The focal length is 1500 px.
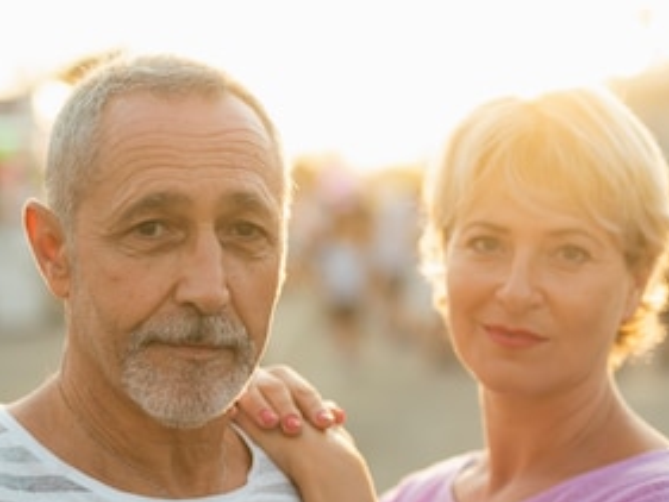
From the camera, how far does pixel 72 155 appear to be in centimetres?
212

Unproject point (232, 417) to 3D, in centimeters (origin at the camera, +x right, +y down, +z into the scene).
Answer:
(-16, 27, 240)

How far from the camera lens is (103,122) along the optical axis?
6.88ft

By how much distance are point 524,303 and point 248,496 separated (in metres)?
0.58

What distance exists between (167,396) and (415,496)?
91 centimetres

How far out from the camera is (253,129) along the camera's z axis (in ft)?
7.13

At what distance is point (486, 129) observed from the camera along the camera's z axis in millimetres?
2547

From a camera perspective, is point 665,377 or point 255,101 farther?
point 665,377

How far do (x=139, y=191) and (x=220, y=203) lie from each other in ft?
0.38

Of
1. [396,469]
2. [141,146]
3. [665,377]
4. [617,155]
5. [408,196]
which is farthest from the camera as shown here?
[408,196]

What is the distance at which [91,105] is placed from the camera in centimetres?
212

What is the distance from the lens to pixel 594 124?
8.22 feet

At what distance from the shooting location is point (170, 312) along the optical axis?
2.09m

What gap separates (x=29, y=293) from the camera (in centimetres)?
2391

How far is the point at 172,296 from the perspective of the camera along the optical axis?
82.2 inches

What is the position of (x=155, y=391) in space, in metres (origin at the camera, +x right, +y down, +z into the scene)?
(-0.25, 0.20, 2.10)

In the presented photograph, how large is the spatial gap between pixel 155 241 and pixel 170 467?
1.12ft

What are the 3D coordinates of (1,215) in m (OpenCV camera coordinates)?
(-5.51, -0.59, 24.49)

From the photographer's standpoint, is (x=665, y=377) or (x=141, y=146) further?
(x=665, y=377)

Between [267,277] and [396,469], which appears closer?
[267,277]

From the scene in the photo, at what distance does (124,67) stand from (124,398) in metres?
0.48

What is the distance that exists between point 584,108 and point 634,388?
12.1m

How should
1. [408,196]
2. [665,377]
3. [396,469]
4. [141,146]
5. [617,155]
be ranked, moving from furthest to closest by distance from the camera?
1. [408,196]
2. [665,377]
3. [396,469]
4. [617,155]
5. [141,146]
